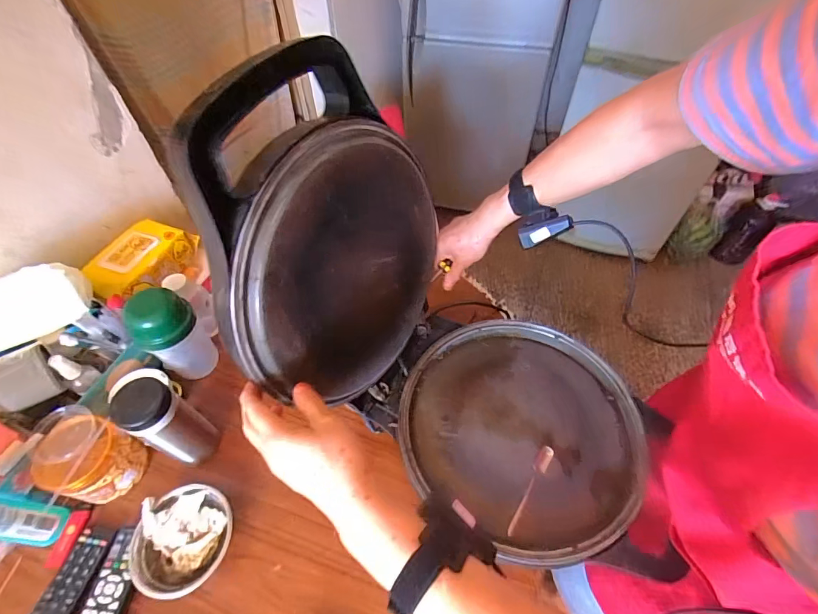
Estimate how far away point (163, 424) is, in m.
0.521
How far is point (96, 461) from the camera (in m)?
0.519
